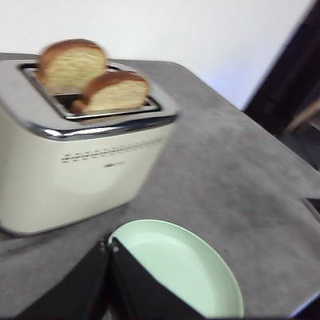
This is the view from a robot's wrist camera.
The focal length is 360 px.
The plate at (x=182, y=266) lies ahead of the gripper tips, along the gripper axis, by 12.9in.
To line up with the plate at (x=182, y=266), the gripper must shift right.
